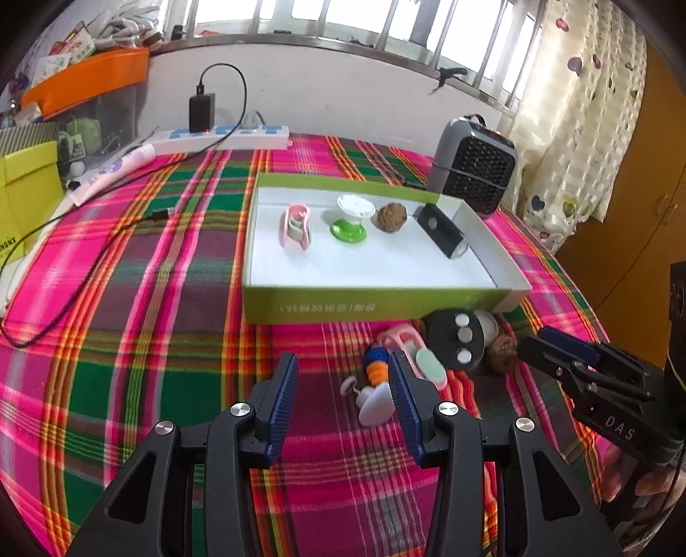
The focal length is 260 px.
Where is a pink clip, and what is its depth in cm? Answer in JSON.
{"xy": [296, 217], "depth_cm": 21.8}
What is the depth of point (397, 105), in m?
0.496
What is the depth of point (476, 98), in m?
0.487
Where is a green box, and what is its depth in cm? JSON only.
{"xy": [279, 302], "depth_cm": 14.9}
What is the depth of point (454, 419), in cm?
7.1
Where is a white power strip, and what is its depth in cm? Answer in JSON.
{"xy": [272, 138], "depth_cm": 35.2}
